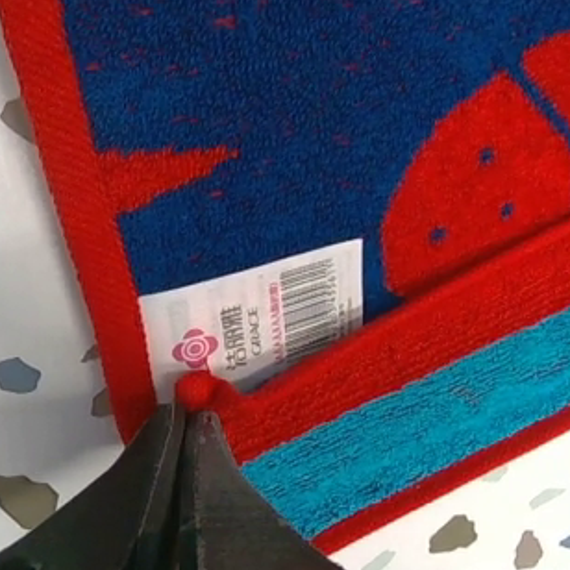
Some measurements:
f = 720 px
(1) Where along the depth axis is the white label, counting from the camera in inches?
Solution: approx. 6 inches
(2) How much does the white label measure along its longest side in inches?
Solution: approx. 2 inches
